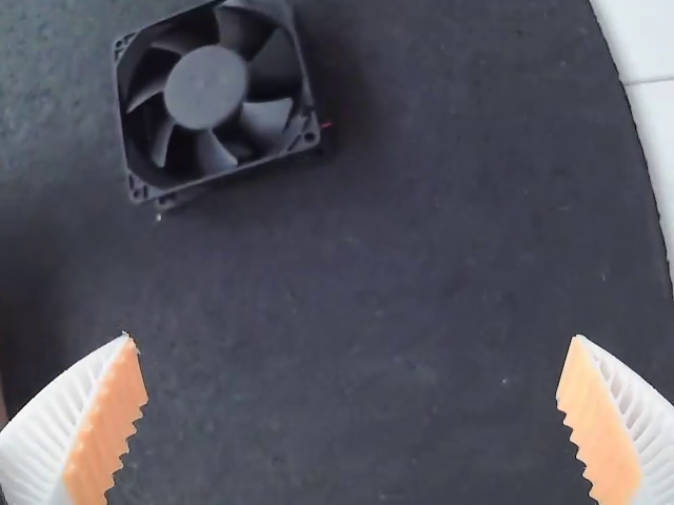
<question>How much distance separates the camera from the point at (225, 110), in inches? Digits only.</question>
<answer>9.7</answer>
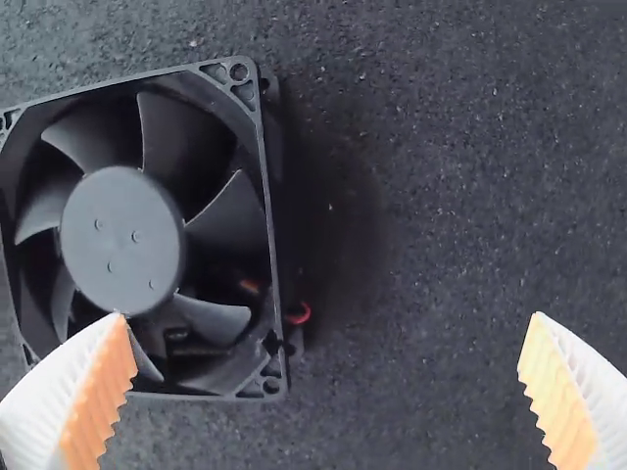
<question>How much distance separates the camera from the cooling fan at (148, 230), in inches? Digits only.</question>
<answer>5.5</answer>
